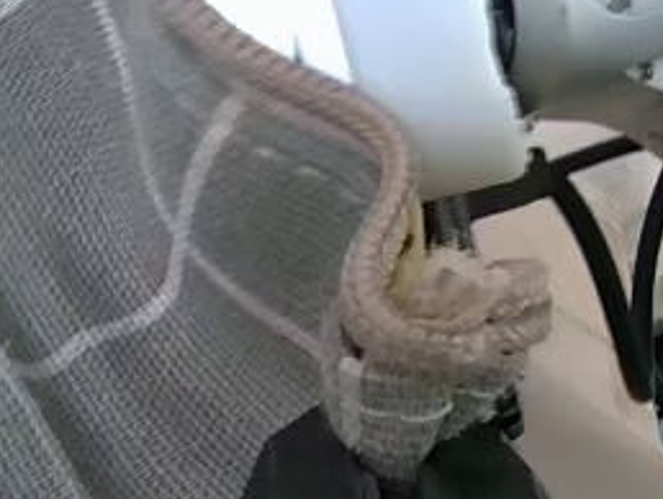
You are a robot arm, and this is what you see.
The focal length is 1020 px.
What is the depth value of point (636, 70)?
The depth is 19.7 centimetres.
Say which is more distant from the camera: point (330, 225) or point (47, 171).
I'd go with point (47, 171).
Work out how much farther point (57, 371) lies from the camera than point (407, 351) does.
4.7 centimetres more distance.
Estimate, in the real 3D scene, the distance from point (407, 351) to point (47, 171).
They're about 7.7 centimetres apart.
